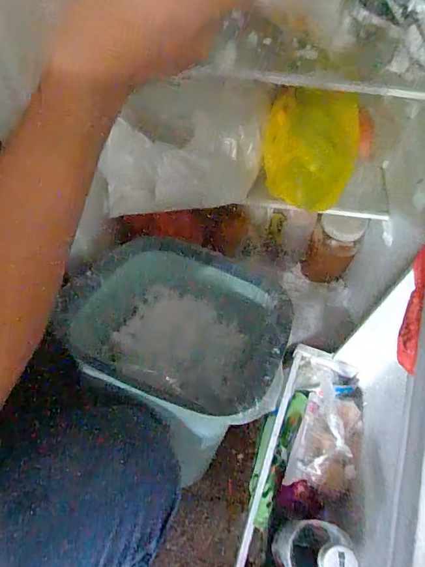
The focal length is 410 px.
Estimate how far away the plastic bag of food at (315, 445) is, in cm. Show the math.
Opposite edges: (346, 377), (310, 511)
True size ≈ 18.1 cm
Size in pixels = √((346 − 310)² + (511 − 377)²) = 139 px
Depth = focal length × true size ÷ size in pixels = 410 × 18.1 ÷ 139 = 53.4 cm
